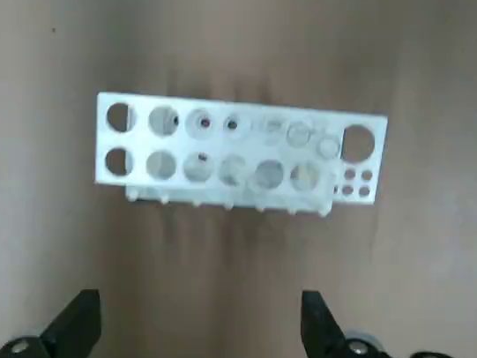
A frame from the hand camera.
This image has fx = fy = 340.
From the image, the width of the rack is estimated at 8.3 centimetres.
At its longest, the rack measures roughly 22.2 centimetres.
